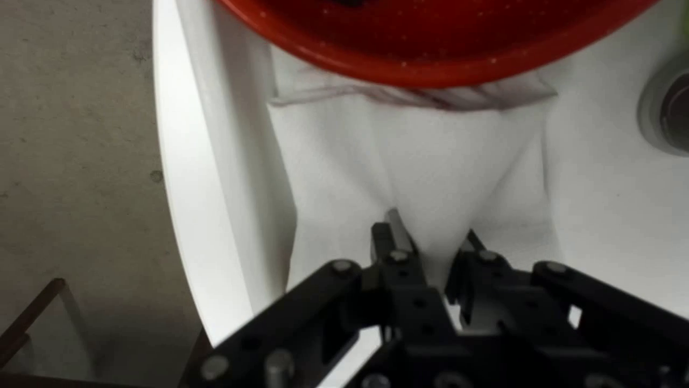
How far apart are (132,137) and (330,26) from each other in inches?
41.00

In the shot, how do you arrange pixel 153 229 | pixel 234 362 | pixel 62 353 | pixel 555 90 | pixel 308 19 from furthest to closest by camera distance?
pixel 62 353 > pixel 153 229 > pixel 555 90 > pixel 308 19 > pixel 234 362

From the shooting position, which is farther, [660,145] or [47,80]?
[47,80]

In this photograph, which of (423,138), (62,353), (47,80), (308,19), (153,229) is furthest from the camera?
(62,353)

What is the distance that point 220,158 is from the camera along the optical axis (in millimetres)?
171

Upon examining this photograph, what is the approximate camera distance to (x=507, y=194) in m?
0.166

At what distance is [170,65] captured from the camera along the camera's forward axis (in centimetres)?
18.6

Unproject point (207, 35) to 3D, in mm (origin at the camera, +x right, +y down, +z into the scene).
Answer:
(-53, -61, 151)

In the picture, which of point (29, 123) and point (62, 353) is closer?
point (29, 123)

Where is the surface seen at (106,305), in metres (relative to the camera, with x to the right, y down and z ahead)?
(-0.773, 0.359, 1.280)

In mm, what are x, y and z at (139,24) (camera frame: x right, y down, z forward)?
(-465, -385, 893)

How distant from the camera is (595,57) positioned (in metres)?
0.160

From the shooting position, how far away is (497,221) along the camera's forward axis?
6.74 inches

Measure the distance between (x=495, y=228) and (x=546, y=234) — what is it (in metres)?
0.024

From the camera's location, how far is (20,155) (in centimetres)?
106.1

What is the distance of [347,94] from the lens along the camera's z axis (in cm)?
15.8

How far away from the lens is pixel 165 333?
4.328 feet

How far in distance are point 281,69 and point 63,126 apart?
3.598ft

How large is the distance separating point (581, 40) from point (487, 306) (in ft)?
0.249

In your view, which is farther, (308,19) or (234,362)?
(308,19)

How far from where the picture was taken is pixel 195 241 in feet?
0.731

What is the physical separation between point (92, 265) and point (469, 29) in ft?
4.513

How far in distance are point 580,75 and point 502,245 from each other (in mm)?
78
